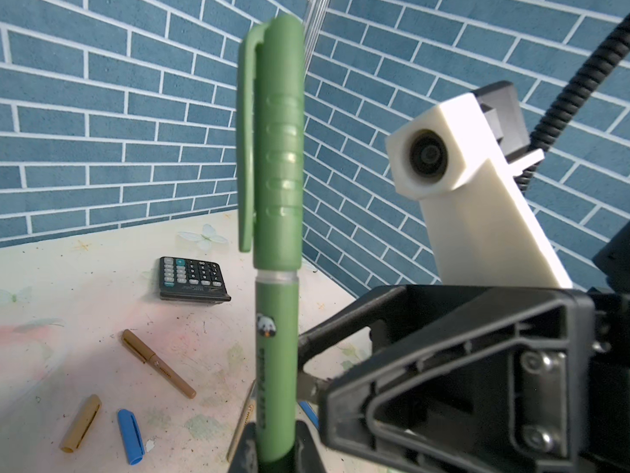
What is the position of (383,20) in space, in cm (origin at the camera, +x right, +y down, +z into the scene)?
(13.4, -41.7, 68.1)

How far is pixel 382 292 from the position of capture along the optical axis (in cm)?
14.7

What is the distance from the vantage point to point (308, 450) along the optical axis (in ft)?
0.24

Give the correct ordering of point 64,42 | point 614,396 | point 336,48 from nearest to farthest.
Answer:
point 614,396
point 64,42
point 336,48

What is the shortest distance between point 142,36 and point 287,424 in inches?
23.00

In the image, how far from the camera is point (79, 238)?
0.49 metres

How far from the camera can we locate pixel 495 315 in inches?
3.74

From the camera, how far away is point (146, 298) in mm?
452

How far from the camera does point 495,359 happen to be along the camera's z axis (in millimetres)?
94

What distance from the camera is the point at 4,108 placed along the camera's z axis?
0.35 meters

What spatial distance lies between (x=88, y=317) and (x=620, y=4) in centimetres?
88.9

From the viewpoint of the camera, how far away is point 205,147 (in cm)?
66.6

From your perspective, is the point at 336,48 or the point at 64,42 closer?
the point at 64,42

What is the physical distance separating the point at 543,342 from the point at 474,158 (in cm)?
5.6

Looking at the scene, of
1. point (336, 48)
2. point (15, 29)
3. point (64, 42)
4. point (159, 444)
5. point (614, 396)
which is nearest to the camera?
point (614, 396)

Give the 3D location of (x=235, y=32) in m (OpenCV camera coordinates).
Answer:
(-0.164, -0.374, 0.598)

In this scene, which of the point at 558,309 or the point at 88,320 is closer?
the point at 558,309

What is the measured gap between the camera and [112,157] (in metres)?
0.50

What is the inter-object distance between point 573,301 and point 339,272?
0.75 meters

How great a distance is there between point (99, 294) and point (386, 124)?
0.66 m

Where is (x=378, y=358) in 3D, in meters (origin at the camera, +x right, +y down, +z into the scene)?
(0.020, 0.038, 0.096)

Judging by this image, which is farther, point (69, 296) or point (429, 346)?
point (69, 296)

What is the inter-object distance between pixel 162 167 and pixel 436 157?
24.32 inches
